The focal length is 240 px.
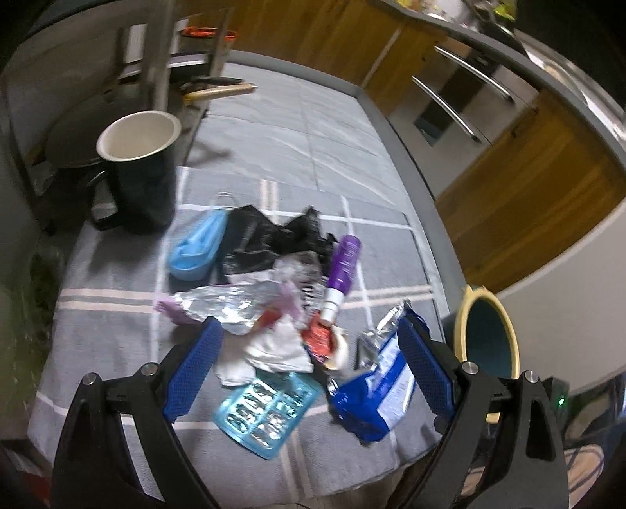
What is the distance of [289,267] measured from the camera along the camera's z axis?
0.218 meters

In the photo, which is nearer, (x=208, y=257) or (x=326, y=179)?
(x=208, y=257)

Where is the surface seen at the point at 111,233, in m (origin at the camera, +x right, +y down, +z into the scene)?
(-0.230, -0.026, 0.207)

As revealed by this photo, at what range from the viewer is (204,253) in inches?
7.86

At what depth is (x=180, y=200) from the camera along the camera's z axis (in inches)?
10.51

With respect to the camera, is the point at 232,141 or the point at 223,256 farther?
the point at 232,141

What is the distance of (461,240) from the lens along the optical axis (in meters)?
0.686

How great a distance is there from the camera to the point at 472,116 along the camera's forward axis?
0.607 metres

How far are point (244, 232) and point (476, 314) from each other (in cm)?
48.4

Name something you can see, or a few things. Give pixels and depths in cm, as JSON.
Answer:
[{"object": "grey cloth", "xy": [117, 313], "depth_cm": 17.7}]

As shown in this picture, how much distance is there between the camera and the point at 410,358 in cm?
9.3

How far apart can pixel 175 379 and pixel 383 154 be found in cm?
121.5

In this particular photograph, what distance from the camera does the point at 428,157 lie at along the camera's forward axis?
2.754 feet

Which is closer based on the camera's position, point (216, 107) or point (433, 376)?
point (433, 376)

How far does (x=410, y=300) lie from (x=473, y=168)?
619 millimetres

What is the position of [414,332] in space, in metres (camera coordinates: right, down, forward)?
(0.045, 0.033, 0.092)

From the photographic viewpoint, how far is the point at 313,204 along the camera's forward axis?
0.353 metres

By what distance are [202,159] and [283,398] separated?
0.664 meters
